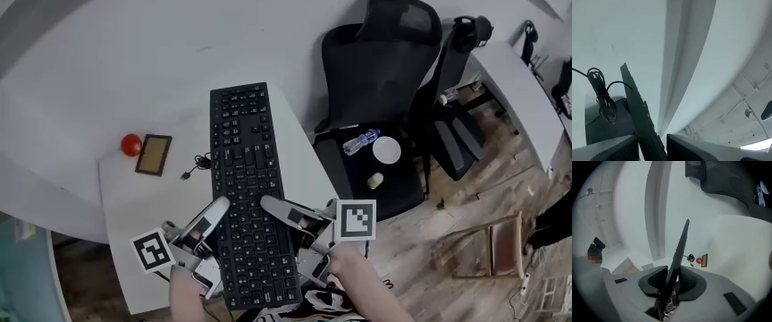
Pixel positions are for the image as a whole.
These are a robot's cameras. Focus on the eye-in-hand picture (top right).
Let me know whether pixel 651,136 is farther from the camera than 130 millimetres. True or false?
false
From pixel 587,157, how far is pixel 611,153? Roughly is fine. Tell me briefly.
The vector from pixel 587,157 to pixel 611,153 has a length of 20 millimetres.
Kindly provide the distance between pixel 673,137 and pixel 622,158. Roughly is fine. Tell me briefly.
Pixel 622,158 lies at a distance from pixel 673,137 of about 62 millimetres.
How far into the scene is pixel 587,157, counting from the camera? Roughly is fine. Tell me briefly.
Seen from the camera, pixel 587,157 lies at a depth of 30 millimetres.
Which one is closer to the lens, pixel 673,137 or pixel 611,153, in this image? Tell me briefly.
Between pixel 673,137 and pixel 611,153, the one that comes first in depth is pixel 611,153.
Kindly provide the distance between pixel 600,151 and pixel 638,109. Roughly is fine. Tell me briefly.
The 3D distance between pixel 600,151 and pixel 638,109 comes to 73 millimetres.
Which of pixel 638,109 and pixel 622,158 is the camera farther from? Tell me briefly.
Between pixel 638,109 and pixel 622,158, the object deeper in the scene is pixel 638,109.
